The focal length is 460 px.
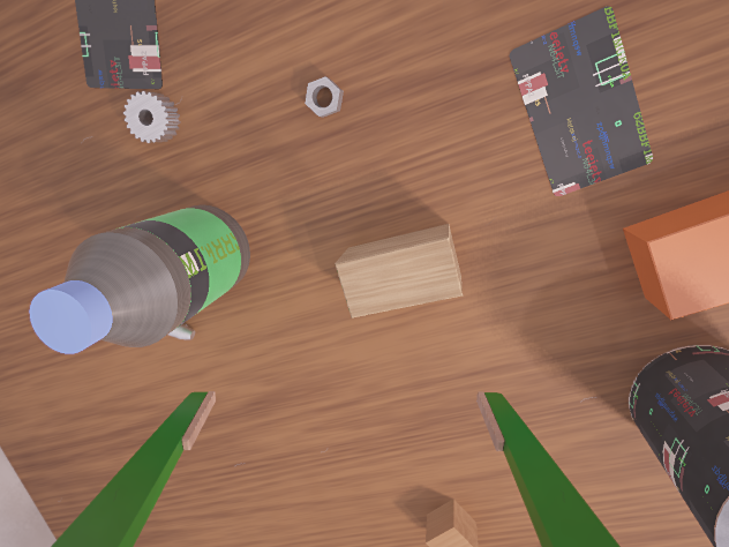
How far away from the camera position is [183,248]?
0.805 feet

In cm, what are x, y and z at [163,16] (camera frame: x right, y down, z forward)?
(-12.3, -15.6, 27.9)

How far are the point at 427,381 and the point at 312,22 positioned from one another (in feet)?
0.78

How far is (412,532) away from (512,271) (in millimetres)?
225

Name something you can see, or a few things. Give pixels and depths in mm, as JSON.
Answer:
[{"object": "nut", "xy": [313, 97], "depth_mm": 270}, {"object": "cube", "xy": [451, 529], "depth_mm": 322}, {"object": "card", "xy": [581, 103], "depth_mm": 254}, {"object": "gear", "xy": [144, 117], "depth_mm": 292}, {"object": "bottle", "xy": [142, 279], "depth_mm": 219}, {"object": "block", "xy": [400, 271], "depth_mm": 259}]

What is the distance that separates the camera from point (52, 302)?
0.20 metres

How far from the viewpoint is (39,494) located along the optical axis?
0.42m

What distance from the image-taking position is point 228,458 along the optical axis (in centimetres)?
37.2

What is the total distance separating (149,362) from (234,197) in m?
0.15

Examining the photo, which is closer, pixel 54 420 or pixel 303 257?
pixel 303 257

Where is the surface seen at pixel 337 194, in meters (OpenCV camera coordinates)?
(-0.017, -0.050, 0.293)

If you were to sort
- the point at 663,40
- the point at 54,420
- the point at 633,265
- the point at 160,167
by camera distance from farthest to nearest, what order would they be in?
the point at 54,420 → the point at 160,167 → the point at 633,265 → the point at 663,40

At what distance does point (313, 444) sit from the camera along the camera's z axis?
1.160 feet

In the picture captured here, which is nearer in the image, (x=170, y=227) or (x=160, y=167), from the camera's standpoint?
(x=170, y=227)

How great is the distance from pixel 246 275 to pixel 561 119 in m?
0.22

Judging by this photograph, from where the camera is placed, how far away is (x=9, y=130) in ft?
1.05

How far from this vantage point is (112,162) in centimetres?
31.3

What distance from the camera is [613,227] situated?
0.27 m
